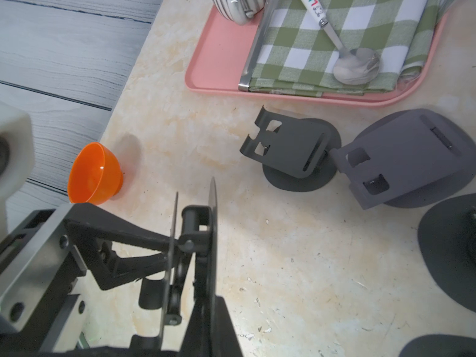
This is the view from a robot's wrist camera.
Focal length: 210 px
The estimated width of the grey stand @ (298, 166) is 9.8cm.
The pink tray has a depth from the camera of 33.7cm.
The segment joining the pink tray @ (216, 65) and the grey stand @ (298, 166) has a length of 21.9cm.
